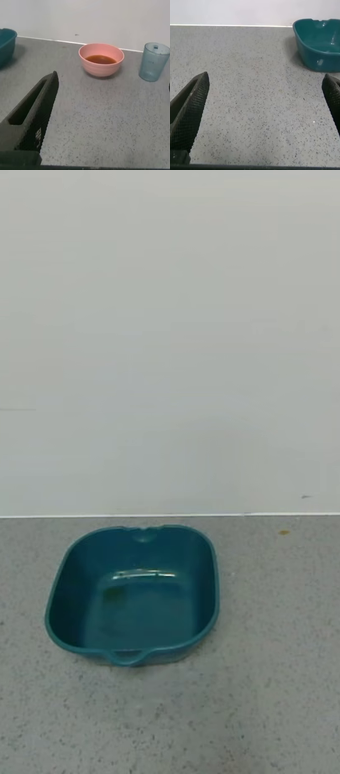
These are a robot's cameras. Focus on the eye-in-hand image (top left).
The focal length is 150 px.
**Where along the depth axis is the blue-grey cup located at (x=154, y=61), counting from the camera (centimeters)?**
It's roughly 46.9 cm from the lens.

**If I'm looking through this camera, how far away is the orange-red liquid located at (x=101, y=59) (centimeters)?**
Roughly 55.9 cm.

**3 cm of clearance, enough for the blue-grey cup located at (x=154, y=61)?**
No

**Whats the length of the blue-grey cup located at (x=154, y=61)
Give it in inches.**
I make the blue-grey cup located at (x=154, y=61) about 5.1 in.

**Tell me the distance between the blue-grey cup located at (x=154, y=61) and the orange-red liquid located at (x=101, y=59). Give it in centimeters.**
It's about 18.6 cm.

